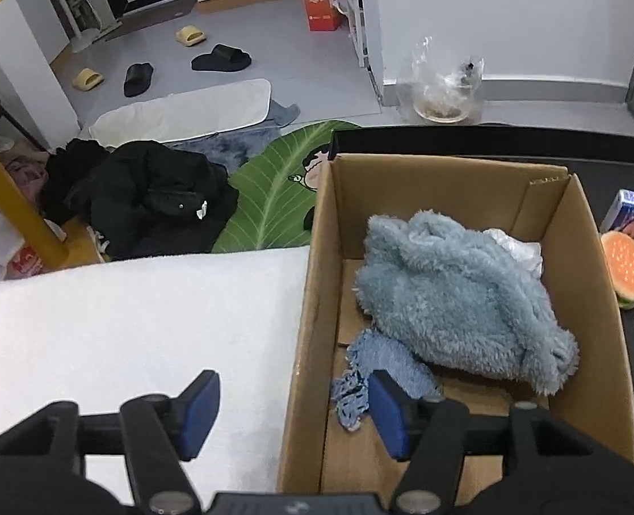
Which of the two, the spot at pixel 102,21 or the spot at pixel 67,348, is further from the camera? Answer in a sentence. Of the spot at pixel 102,21 and the spot at pixel 67,348, the one sitting further away is the spot at pixel 102,21.
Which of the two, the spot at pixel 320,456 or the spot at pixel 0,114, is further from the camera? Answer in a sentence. Of the spot at pixel 320,456 and the spot at pixel 0,114, the one sitting further away is the spot at pixel 0,114.
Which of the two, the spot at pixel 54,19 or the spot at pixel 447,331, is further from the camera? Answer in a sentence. Of the spot at pixel 54,19 and the spot at pixel 447,331, the one sitting further away is the spot at pixel 54,19.
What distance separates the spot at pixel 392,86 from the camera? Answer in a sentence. The range from the camera to the spot at pixel 392,86 is 110.2cm.
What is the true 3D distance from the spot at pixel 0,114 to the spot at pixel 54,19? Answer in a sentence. The actual distance between the spot at pixel 0,114 and the spot at pixel 54,19 is close to 143.8cm.
